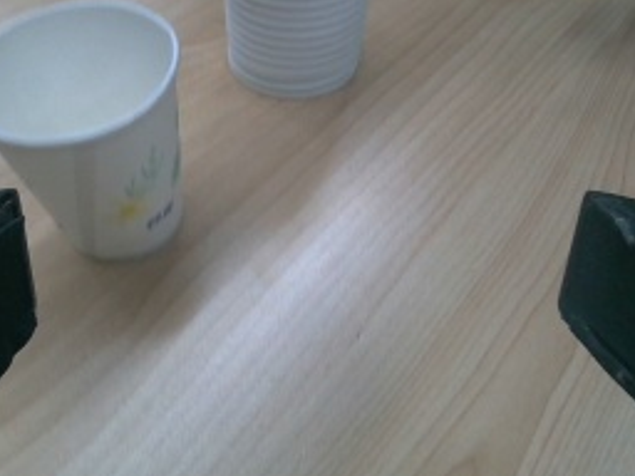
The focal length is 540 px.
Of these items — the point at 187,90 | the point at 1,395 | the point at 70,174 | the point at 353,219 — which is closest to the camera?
the point at 70,174

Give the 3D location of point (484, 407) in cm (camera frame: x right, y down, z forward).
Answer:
(5.7, 5.8, 19.4)

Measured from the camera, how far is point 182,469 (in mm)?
174

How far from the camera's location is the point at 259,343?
20.1 cm

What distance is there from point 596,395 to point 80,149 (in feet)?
0.629

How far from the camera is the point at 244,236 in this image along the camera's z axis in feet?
0.746

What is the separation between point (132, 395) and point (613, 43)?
1.061 feet

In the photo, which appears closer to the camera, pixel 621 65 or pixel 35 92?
pixel 35 92

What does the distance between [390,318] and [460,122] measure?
0.119 m

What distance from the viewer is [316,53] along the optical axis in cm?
25.7

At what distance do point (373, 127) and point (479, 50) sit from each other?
9.3 cm

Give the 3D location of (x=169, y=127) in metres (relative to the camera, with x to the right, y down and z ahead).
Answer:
(-0.050, -0.037, 0.177)

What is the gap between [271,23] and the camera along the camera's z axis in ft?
0.795

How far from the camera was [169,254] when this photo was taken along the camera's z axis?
22.0cm

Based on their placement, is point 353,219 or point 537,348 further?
point 353,219

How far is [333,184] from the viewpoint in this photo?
247 millimetres

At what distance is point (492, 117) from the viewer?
11.06 inches

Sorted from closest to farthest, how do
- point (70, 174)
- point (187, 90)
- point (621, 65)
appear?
point (70, 174) < point (187, 90) < point (621, 65)

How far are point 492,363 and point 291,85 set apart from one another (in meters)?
0.159

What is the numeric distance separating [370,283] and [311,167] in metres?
0.066

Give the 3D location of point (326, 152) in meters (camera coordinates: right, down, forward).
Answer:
(0.003, -0.041, 0.258)

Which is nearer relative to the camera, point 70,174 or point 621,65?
point 70,174

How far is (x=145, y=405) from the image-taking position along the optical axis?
0.607ft
